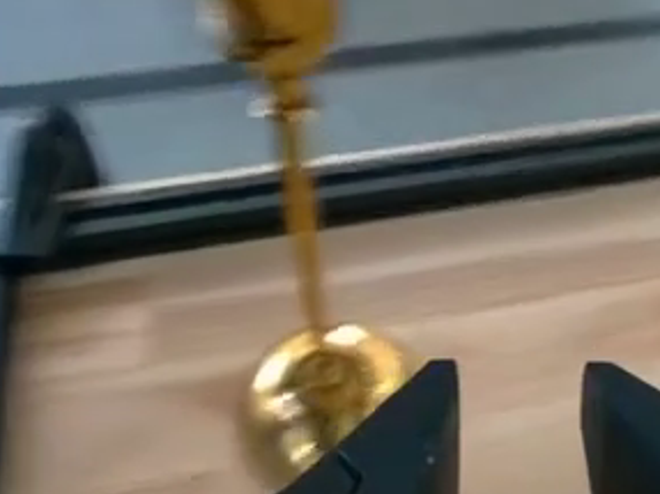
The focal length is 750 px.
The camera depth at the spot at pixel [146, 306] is 31.0 cm.
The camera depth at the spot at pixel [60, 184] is 32.1 cm.
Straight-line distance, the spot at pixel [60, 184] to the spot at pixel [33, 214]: 1.9 cm.
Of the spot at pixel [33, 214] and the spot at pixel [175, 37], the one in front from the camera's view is the spot at pixel [33, 214].
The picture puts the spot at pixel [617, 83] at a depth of 162.4 cm.
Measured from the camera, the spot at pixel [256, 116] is 168.9 cm away.
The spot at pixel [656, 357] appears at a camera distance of 27.5 cm.
